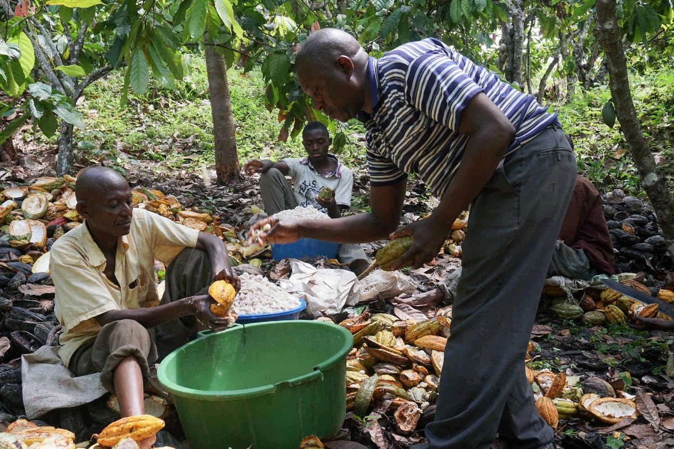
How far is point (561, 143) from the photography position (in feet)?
5.57

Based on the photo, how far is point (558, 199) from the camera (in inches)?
66.2

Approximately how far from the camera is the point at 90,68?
392 cm

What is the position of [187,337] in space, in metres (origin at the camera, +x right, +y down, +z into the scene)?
(-0.73, 0.55, 2.72)

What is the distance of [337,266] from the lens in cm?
427

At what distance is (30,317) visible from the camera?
120 inches

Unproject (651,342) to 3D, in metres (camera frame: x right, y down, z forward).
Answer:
(1.67, 0.62, 2.96)

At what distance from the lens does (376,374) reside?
258 cm

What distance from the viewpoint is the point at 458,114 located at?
153 centimetres

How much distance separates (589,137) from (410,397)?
5.33 meters

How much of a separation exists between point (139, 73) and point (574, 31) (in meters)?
7.43

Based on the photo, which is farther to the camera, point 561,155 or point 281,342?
point 281,342

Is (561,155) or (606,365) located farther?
(606,365)

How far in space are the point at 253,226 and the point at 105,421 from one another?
3.21 feet

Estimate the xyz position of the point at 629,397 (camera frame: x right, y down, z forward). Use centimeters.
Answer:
(127, 75, 242)

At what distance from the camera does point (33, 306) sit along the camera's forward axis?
3285mm

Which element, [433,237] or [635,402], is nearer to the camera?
[433,237]

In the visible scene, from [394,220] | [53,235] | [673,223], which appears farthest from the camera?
[53,235]

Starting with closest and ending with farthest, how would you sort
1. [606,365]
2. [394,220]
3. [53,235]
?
[394,220]
[606,365]
[53,235]

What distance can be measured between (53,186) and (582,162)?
5367 millimetres

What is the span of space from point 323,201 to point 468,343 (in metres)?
2.80

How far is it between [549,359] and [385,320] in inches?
34.6

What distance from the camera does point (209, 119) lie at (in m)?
8.39
